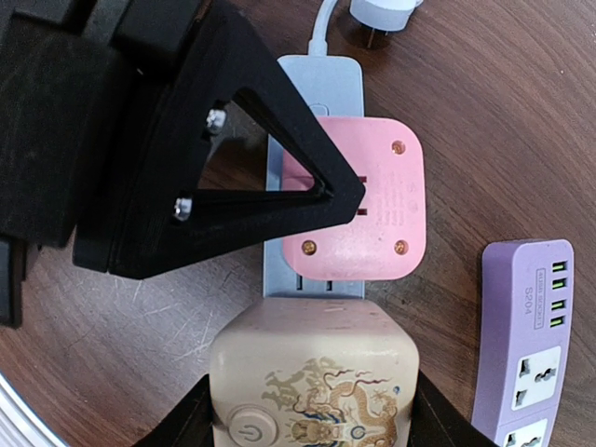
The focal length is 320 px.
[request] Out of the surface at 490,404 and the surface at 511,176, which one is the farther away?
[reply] The surface at 511,176.
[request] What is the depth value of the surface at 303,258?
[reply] 11.9 cm.
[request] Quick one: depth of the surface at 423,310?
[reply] 16.1 cm.
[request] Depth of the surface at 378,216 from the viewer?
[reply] 11.9 cm.
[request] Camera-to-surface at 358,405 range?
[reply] 6.9 cm.
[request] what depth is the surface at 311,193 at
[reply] 10.9 cm.
